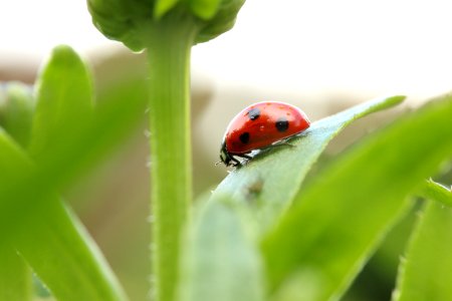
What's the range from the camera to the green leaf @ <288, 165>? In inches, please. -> 3.7 inches, roughly.
